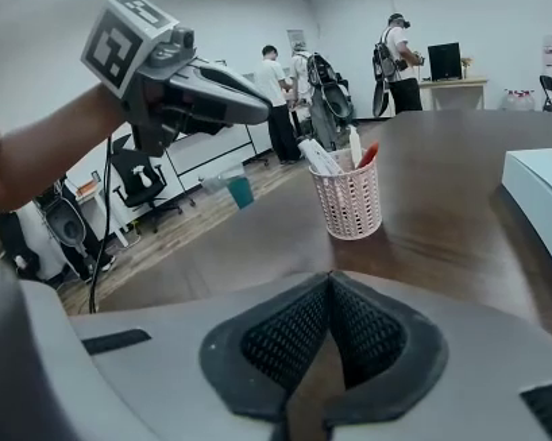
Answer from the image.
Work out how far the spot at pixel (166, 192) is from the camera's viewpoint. The spot at pixel (166, 192) sits about 9.5 feet away.
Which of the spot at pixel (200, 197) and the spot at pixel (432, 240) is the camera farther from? It would be the spot at pixel (200, 197).
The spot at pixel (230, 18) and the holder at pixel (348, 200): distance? The distance is about 13.1 feet.
